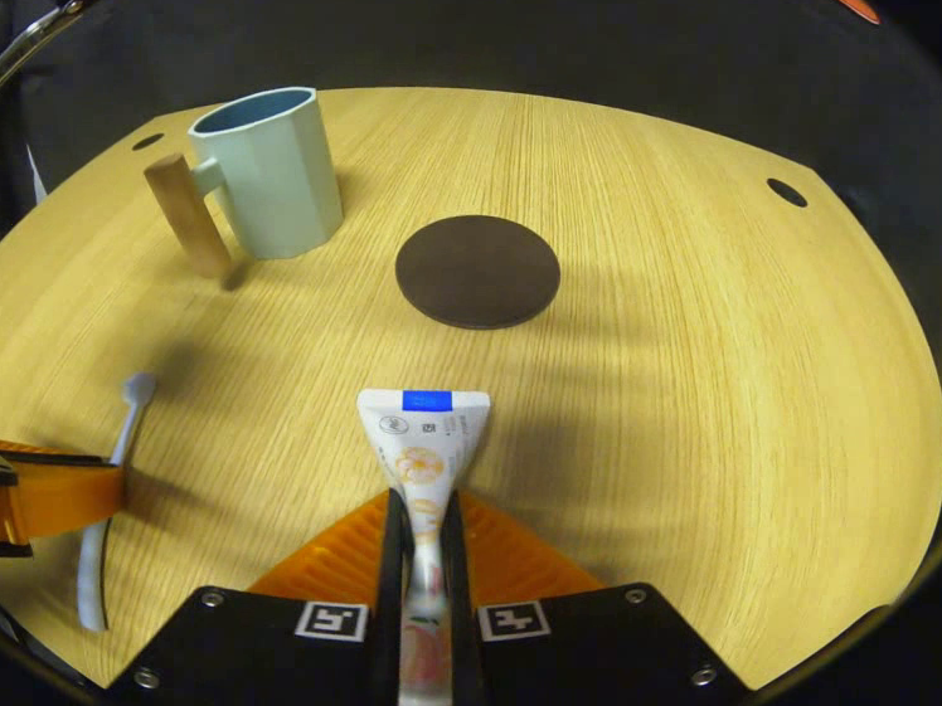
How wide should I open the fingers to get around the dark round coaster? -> Roughly 0.087 m.
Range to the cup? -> Roughly 0.178 m.
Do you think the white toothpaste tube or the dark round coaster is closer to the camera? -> The white toothpaste tube.
